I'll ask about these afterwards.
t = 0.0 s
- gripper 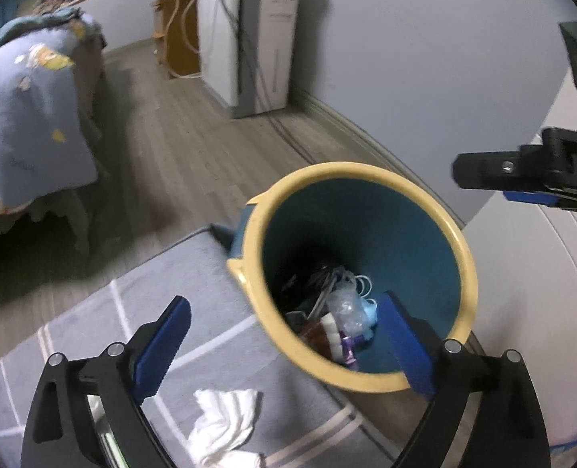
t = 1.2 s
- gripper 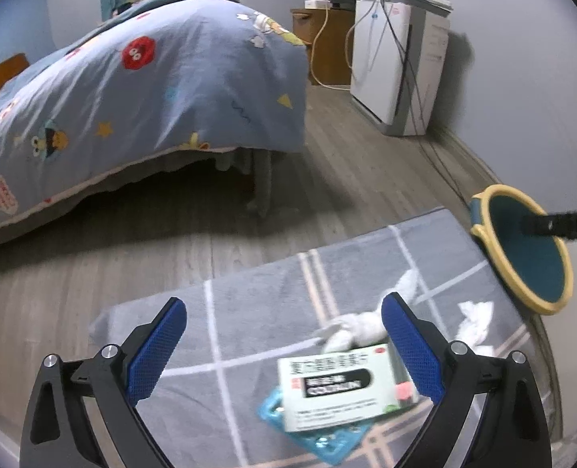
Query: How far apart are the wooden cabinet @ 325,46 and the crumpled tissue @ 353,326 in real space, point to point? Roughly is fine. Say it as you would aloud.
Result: One hundred forty-four centimetres
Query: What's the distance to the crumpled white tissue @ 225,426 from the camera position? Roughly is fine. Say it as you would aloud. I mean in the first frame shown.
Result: Fifteen centimetres
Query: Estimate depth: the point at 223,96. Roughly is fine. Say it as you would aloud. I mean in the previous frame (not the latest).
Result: Seventy-eight centimetres
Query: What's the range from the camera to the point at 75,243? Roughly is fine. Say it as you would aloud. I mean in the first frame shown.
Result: Forty-six centimetres
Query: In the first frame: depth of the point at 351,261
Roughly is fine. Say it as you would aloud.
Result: Forty-three centimetres
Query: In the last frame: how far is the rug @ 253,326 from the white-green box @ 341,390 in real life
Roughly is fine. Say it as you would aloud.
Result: Eleven centimetres
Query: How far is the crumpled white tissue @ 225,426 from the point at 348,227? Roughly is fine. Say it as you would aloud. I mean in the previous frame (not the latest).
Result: Thirty-one centimetres
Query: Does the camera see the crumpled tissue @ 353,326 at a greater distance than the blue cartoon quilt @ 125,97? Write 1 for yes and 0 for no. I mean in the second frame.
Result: 0
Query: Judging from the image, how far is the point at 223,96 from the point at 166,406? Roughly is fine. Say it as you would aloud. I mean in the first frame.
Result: Ninety-one centimetres
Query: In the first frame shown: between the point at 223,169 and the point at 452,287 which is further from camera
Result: The point at 223,169
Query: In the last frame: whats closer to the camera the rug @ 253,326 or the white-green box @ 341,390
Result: The white-green box
